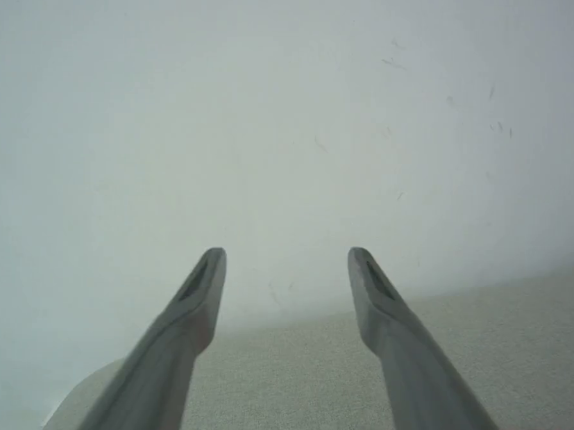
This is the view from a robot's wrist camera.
Q1. What's the depth to pixel x=471, y=324? Report lengths in cm. Tell me briefly.
A1. It's roughly 35.6cm from the lens.

Q2. What's farther from the viewpoint: pixel x=441, y=330 or pixel x=452, y=120? Tell me briefly.
A2. Farther: pixel x=452, y=120

Q3. what depth is pixel x=195, y=96 at
Report lengths in cm. Tell me briefly.
A3. Roughly 43.4cm from the viewpoint.

Q4. Checking: how far is pixel x=121, y=168 from my camera right now? Report lengths in cm. Tell me briefly.
A4. Depth: 47.0cm.

